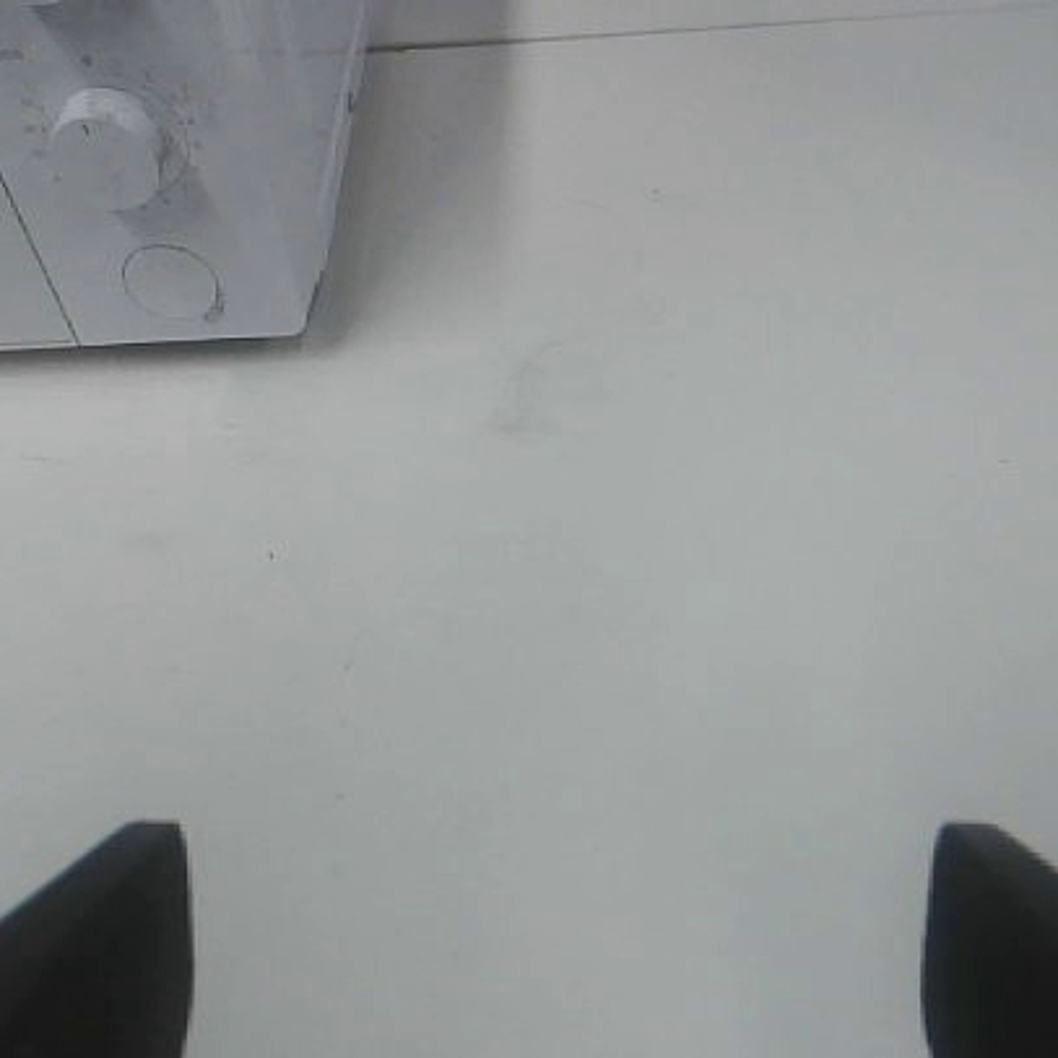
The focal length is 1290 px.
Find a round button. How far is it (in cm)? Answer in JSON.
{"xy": [170, 276], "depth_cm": 49.6}
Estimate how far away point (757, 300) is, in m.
0.54
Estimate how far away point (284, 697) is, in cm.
42.4
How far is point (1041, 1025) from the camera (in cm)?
9.8
